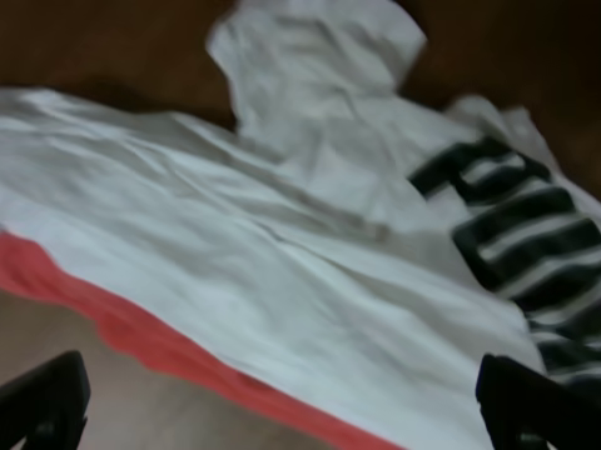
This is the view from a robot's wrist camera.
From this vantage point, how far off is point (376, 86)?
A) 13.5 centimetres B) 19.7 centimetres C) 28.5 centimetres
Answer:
C)
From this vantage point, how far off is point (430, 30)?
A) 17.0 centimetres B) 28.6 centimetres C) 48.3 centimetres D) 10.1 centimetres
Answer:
B)
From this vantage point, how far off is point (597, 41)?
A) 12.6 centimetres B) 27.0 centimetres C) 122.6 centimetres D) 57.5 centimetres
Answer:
B)
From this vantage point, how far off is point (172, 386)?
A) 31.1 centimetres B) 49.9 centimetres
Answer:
A)
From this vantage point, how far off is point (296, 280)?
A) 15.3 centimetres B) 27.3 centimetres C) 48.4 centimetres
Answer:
B)
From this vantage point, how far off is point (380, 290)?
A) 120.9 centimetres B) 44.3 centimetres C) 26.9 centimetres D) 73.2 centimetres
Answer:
C)
